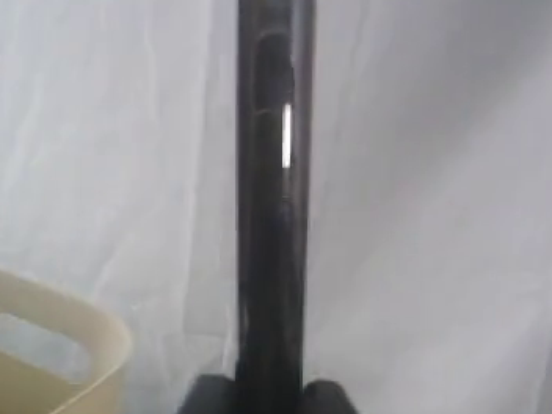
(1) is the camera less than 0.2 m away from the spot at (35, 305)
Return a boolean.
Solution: false
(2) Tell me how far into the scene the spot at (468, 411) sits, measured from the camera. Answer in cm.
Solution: The distance from the camera to the spot at (468, 411) is 51 cm.
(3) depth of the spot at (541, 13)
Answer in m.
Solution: Relative to the camera, the spot at (541, 13) sits at a depth of 0.44 m.
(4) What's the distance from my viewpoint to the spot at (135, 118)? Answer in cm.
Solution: The depth of the spot at (135, 118) is 62 cm.
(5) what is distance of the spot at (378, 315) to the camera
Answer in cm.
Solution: In this image, the depth of the spot at (378, 315) is roughly 53 cm.
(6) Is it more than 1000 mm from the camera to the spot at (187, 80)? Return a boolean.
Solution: false
